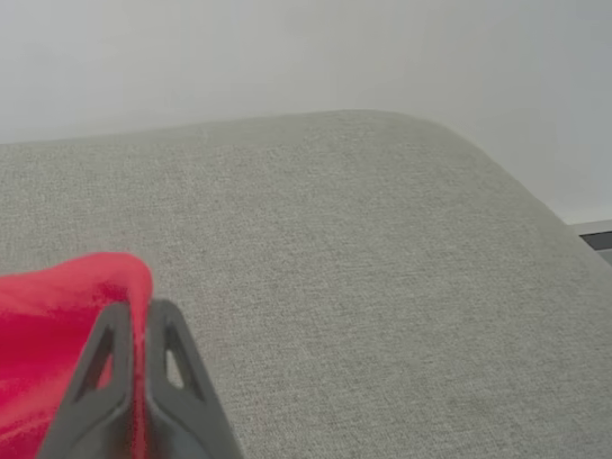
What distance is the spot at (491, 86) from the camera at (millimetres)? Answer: 602
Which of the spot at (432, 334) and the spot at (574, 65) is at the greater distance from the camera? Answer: spot at (574, 65)
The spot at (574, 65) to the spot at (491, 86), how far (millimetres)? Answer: 80
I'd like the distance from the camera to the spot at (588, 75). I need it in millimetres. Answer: 630
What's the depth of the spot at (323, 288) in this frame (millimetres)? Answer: 263
